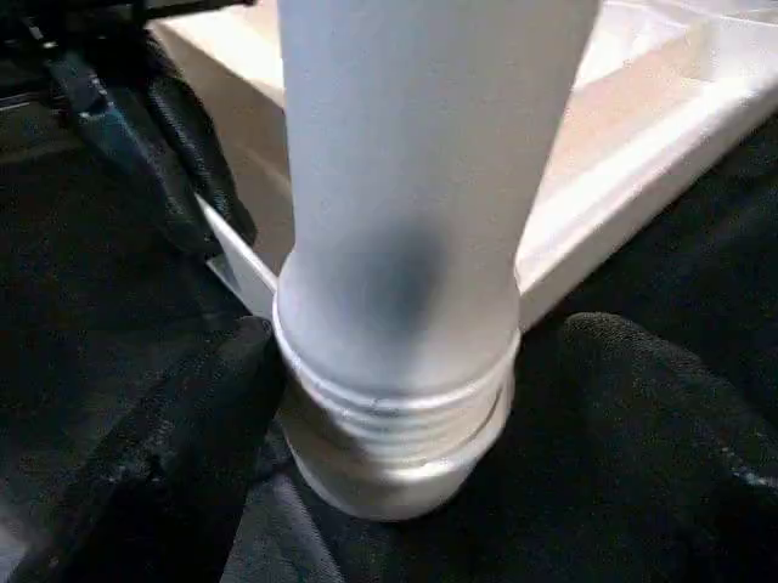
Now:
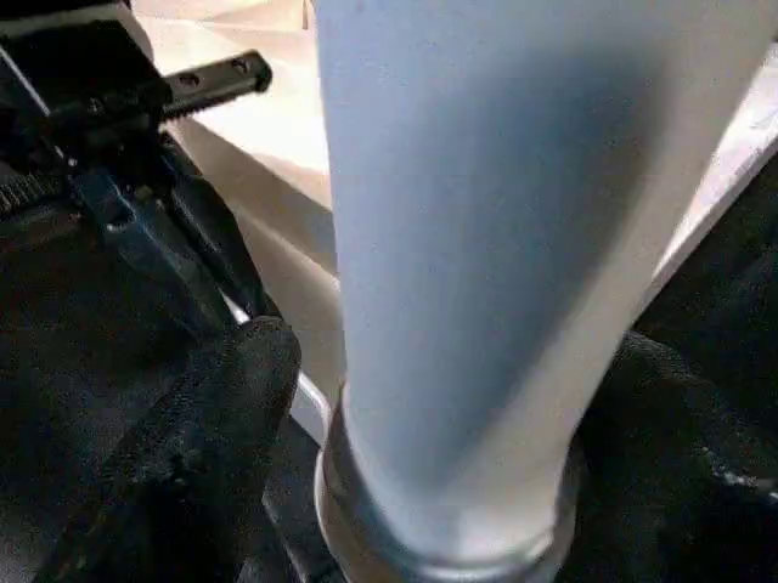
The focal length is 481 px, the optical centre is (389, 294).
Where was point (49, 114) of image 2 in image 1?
out of view
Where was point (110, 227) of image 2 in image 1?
[85, 116]
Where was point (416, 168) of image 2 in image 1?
out of view
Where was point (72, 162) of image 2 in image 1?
[50, 44]
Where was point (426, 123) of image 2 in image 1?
out of view
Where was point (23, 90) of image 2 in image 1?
out of view
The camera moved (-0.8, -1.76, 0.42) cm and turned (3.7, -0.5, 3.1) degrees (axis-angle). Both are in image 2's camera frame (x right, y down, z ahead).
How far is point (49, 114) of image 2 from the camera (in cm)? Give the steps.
In image 1: out of view, so can't triangulate
Depth by eye ≈ 11.5 cm
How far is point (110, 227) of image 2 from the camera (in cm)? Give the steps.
In image 1: (85, 116)
Lens distortion: small
Corrected for the turn = (85, 116) rotated by (-3.7, 0.5, -3.1) degrees = (89, 167)
Disparity in y = 167 - 227 = -60 px
Pixels from centre = 167 - 294 = -127 px
Depth = (focal length * move down - pixels from centre * move ahead) / disparity = (481 * (-1.76) - (-127) * 0.42) / (-60) = (-846.56 - (-53.34)) / (-60) = -793.22 / (-60) = 13.2 cm
